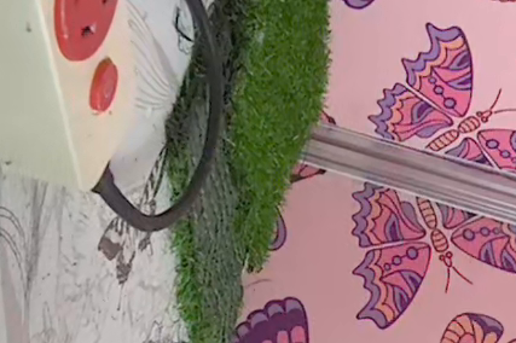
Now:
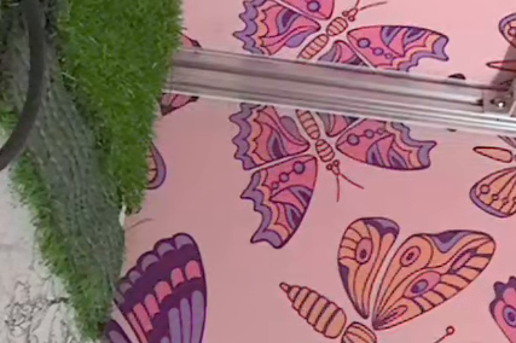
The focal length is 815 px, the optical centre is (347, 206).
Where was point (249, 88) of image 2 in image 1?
[375, 170]
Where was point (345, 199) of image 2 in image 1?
[453, 292]
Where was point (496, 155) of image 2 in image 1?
out of view
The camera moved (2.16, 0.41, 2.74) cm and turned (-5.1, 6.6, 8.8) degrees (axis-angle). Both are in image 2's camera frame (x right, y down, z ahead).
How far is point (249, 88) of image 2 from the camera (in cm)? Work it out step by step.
Match in image 1: (375, 170)
Lens distortion: small, but non-square pixels can throw off triangulation
Depth by eye ≈ 86.4 cm
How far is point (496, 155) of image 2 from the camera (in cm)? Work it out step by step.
Match in image 1: out of view, so can't triangulate
Depth by eye ≈ 88.0 cm
